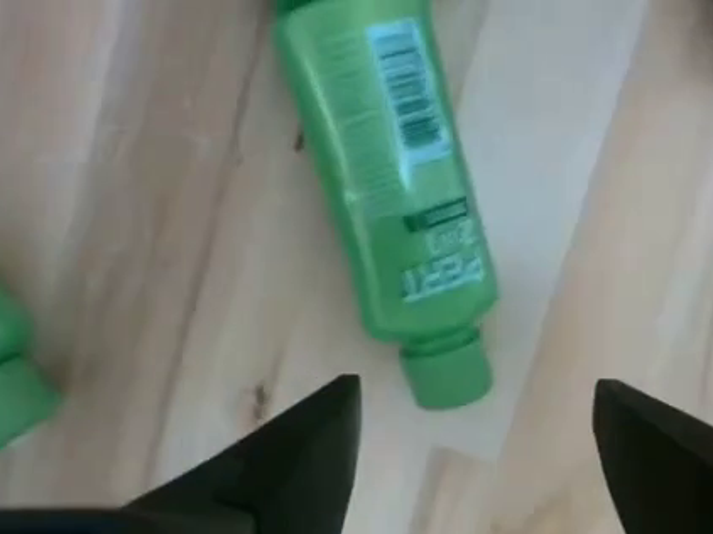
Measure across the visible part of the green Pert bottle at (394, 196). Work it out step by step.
Actual size ≈ 3.3 cm
Opposite edges: (333, 212), (469, 178)
Apparent size = √((469 - 333)² + (212 - 178)²) = 140 px
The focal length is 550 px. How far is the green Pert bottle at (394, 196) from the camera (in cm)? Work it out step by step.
Depth = focal length × actual size / apparent size = 550 × 3.3 / 140 = 13.0 cm
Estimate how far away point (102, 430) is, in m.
0.149
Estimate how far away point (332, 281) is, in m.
0.152
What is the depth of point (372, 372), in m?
0.158
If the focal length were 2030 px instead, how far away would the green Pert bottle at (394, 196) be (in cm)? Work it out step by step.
Depth = focal length × actual size / apparent size = 2030 × 3.3 / 140 = 47.9 cm
